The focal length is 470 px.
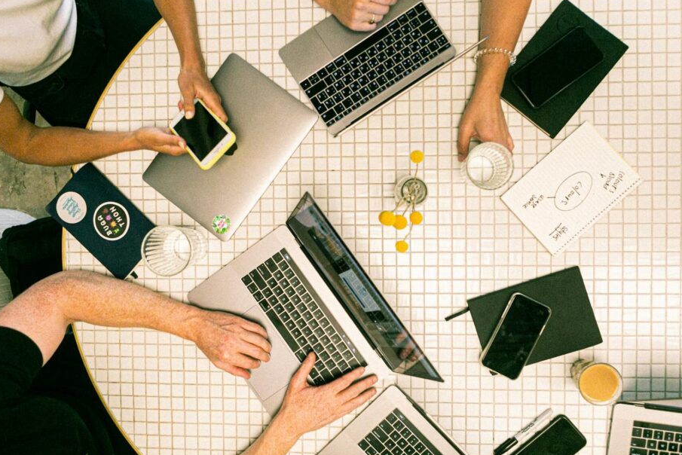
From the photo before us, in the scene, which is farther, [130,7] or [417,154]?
[130,7]

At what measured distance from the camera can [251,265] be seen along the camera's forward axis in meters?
1.14

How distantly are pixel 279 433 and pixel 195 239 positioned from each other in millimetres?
501

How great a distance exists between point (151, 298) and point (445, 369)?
0.73 metres

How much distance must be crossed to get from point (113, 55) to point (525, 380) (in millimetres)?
1418

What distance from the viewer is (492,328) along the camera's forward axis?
111 cm

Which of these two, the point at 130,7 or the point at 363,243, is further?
the point at 130,7

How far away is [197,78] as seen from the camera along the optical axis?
112 centimetres

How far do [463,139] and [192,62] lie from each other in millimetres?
675

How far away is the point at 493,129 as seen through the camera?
42.5 inches

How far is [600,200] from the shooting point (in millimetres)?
1084

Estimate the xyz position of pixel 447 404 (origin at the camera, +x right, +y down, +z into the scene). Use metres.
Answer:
(0.25, 0.42, 1.12)

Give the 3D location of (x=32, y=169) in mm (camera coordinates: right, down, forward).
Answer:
(-1323, -247, 1977)

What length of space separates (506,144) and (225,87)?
69cm

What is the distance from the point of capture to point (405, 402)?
1.08 meters

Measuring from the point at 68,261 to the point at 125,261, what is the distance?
0.16 m

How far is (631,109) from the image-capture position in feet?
3.58

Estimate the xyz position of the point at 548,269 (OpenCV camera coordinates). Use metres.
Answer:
(0.49, 0.10, 1.11)

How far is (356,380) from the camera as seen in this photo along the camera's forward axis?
1.11 m

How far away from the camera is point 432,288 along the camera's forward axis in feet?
3.70

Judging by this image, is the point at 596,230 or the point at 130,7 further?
the point at 130,7
